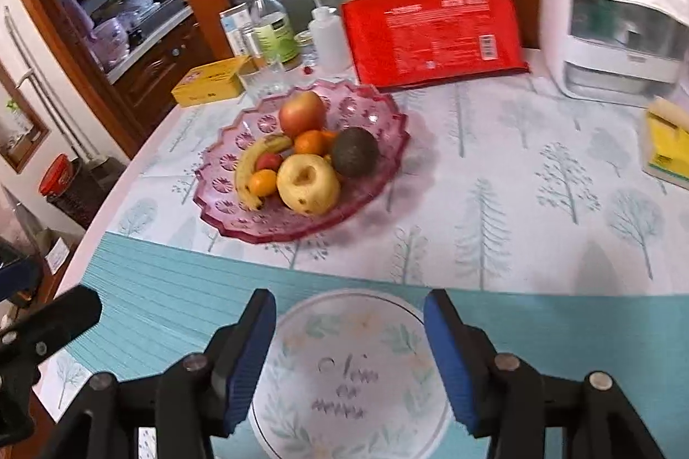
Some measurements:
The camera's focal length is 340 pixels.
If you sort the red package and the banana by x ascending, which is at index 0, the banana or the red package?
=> the banana
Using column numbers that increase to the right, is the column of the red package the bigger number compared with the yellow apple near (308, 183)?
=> yes
